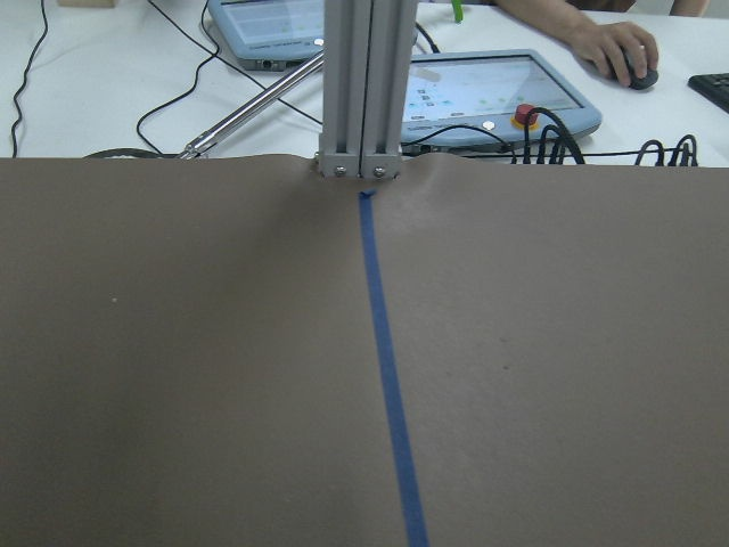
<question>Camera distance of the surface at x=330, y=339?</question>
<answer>approx. 0.326 m</answer>
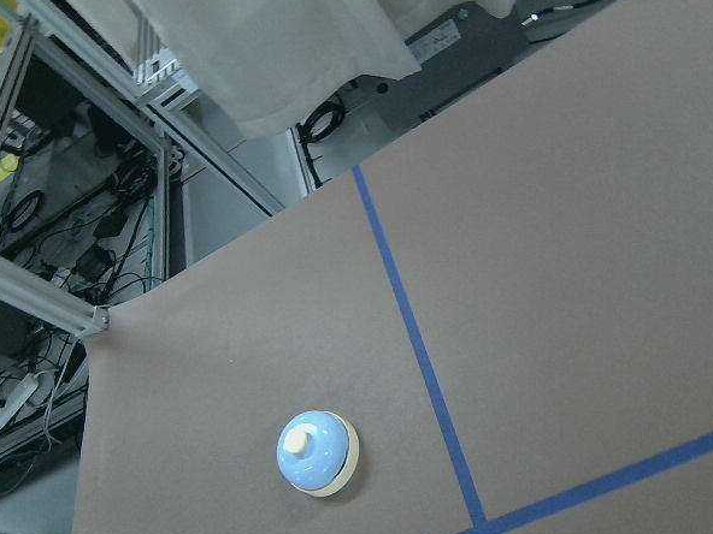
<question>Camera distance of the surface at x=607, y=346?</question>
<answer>approx. 0.391 m</answer>
